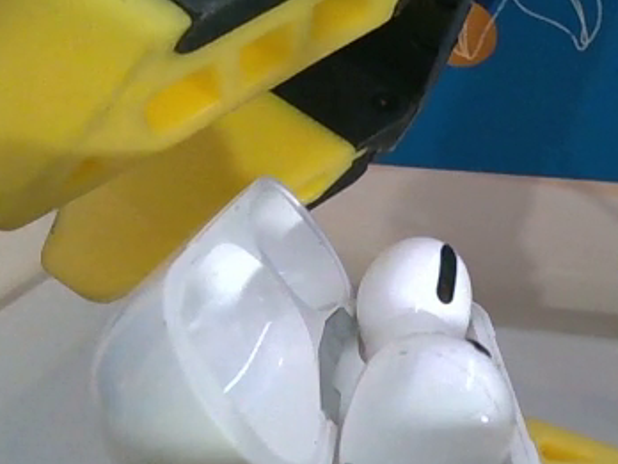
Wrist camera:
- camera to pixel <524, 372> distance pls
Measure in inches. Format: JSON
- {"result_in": 22.8}
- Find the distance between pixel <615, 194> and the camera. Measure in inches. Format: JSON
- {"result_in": 24.3}
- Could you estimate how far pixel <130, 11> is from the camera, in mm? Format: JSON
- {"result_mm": 72}
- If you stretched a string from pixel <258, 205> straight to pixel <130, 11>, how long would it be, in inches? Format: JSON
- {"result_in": 1.0}
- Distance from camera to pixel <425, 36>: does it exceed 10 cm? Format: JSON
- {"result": true}
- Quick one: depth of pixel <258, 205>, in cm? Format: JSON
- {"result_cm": 8.4}
